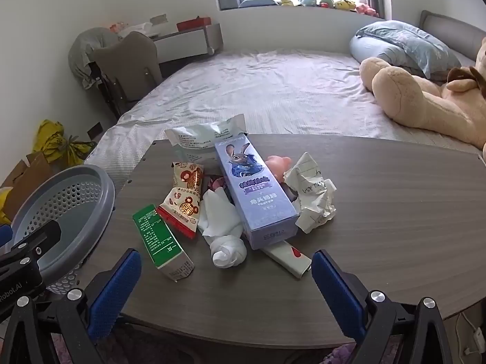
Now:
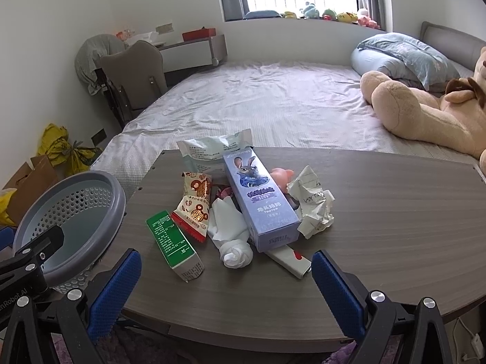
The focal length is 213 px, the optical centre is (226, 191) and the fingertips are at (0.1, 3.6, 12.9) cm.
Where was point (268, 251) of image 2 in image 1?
[263, 247]
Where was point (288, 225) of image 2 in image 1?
[284, 219]
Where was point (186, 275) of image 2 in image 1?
[175, 274]
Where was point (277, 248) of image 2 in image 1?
[273, 244]
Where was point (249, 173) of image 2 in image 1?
[242, 162]
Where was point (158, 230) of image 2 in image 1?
[144, 226]
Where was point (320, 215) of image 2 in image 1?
[320, 207]
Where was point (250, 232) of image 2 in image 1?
[244, 226]
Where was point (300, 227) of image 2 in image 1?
[298, 221]
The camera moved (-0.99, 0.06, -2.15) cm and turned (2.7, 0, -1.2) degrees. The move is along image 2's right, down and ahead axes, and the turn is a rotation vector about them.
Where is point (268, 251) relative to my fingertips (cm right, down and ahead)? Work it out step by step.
Match in image 1: (263, 247)
Lens distortion: small
Corrected for the turn = (263, 247) rotated by (-2.7, 0, 1.2) degrees = (262, 259)
Shift in y = 259 - 251 = 8 px, too small to triangulate
Depth ≈ 21.7 cm
Right of the camera ≈ 4.4 cm
Down from the camera ≈ 6.4 cm
From the fingertips = (right, down, depth) - fingertips = (4.4, 6.4, 21.7) - (0.1, 3.6, 12.9) = (4.3, 2.8, 8.8) cm
Would the fingertips close on that exact spot? no
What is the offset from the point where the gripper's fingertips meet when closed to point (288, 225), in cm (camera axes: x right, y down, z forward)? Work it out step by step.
Match in image 1: (284, 219)
Lens distortion: small
Corrected for the turn = (284, 219) rotated by (-2.7, 0, 1.2) degrees = (284, 231)
Shift in y = 231 - 225 = 6 px, too small to triangulate
Depth ≈ 18.9 cm
Right of the camera ≈ 5.7 cm
Down from the camera ≈ 3.1 cm
From the fingertips = (right, down, depth) - fingertips = (5.7, 3.1, 18.9) - (0.1, 3.6, 12.9) = (5.6, -0.5, 6.0) cm
Would the fingertips close on that exact spot? no
